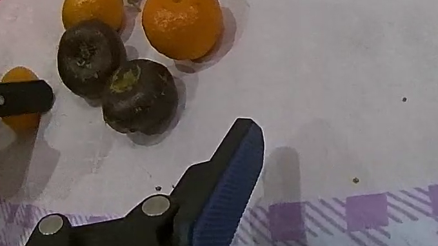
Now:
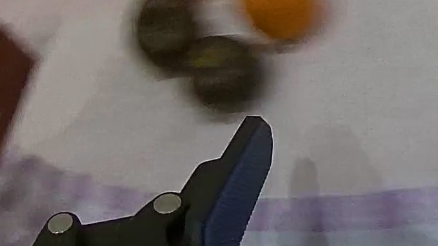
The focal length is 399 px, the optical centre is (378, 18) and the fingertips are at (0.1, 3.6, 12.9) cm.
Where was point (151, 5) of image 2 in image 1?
[74, 37]
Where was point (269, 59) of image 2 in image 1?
[182, 78]
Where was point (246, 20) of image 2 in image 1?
[155, 44]
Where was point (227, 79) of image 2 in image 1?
[139, 102]
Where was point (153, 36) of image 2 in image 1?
[79, 66]
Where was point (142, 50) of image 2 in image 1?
[67, 81]
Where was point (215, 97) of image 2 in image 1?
[125, 122]
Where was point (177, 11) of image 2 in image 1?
[97, 40]
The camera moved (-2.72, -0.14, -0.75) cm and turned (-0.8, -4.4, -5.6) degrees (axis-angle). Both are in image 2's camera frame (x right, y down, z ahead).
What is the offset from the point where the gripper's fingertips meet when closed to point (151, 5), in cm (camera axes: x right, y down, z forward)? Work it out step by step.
In image 1: (74, 37)
Lens distortion: too large to triangulate
Estimated depth ≈ 17.6 cm
Right of the camera ≈ -11.3 cm
Down from the camera ≈ -0.7 cm
From the fingertips = (right, down, depth) − fingertips = (-11.3, -0.7, 17.6) − (0.1, 3.6, 12.9) = (-11.4, -4.3, 4.7) cm
If I closed now, would that point be between the fingertips? no
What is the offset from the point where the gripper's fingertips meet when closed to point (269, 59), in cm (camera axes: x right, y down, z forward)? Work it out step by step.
In image 1: (182, 78)
Lens distortion: too large to triangulate
Estimated depth ≈ 17.4 cm
Right of the camera = (x − centre x) × depth ÷ focal length = (269 − 378) × 17.4 ÷ 399 = -4.8 cm
Down from the camera = (y − centre y) × depth ÷ focal length = (59 − 18) × 17.4 ÷ 399 = 1.8 cm
From the fingertips = (right, down, depth) − fingertips = (-4.8, 1.8, 17.4) − (0.1, 3.6, 12.9) = (-4.9, -1.8, 4.5) cm
If I closed now, would that point be between the fingertips? no
